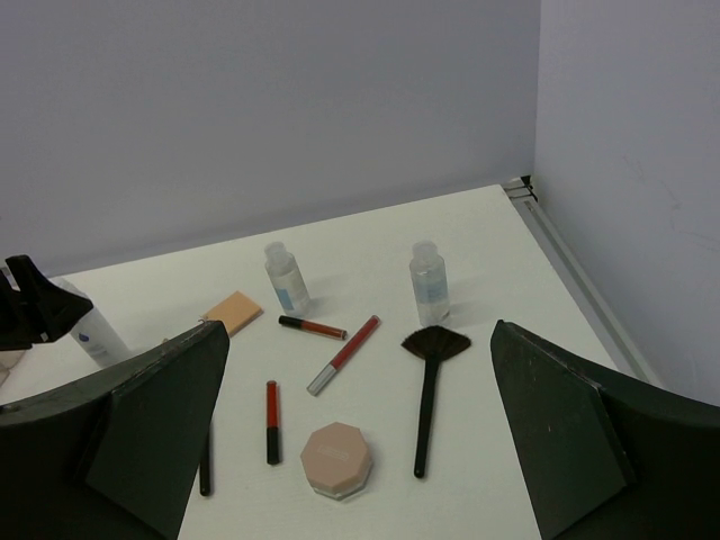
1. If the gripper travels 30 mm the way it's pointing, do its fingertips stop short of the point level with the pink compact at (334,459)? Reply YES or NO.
YES
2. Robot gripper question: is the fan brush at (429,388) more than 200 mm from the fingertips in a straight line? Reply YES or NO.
YES
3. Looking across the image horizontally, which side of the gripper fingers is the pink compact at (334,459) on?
left
